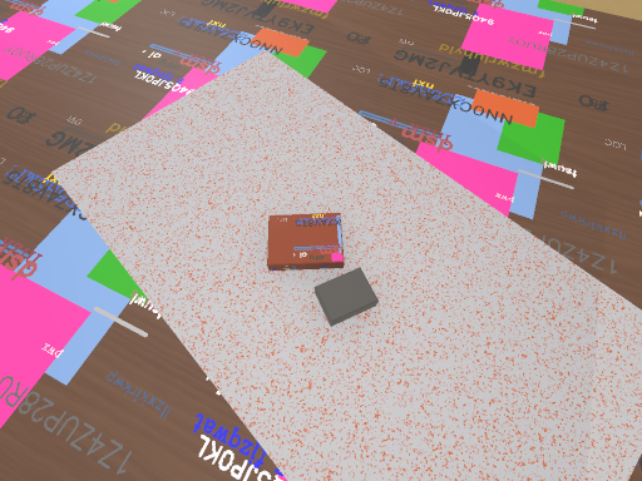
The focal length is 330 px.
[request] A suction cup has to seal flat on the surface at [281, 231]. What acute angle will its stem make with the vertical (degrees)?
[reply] 0
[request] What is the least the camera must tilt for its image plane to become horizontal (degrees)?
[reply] 27
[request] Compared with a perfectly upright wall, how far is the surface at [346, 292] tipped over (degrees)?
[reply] 90
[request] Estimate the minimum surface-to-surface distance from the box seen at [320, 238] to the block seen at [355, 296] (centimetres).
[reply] 1
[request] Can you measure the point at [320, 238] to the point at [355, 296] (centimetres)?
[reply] 6
